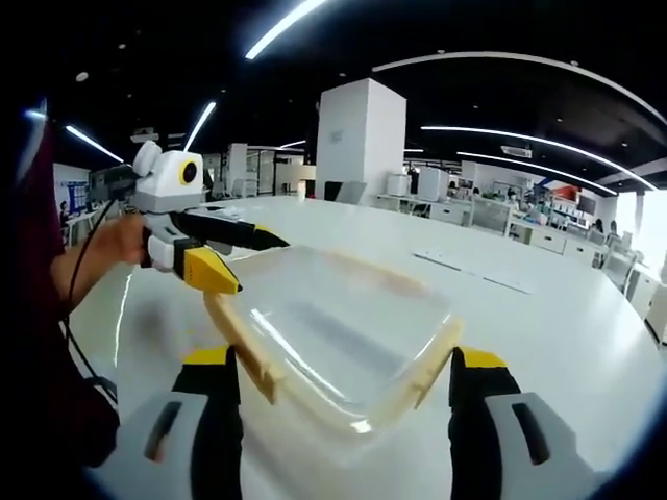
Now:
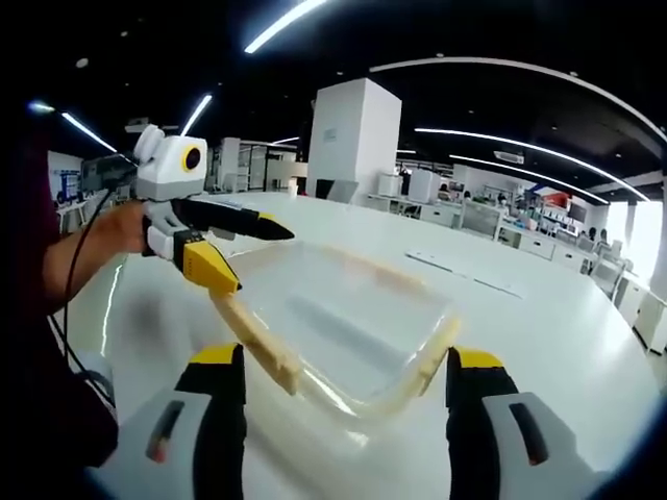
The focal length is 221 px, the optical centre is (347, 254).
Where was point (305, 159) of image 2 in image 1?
[313, 162]
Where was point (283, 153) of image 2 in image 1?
[291, 157]
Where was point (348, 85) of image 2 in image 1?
[352, 86]
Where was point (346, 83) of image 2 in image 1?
[350, 84]
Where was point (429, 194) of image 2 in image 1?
[439, 192]
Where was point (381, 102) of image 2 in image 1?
[386, 102]
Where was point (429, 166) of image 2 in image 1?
[438, 163]
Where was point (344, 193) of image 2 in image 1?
[353, 194]
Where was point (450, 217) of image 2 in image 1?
[460, 214]
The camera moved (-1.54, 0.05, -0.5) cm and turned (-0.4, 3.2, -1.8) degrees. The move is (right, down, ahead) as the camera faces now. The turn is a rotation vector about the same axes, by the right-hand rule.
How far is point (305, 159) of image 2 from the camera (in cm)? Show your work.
Same point in image 1: (313, 162)
Lens distortion: too large to triangulate
Estimated depth ≈ 371.1 cm
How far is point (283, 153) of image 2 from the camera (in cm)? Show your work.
Same point in image 1: (291, 157)
Lens distortion: too large to triangulate
Estimated depth ≈ 578.8 cm
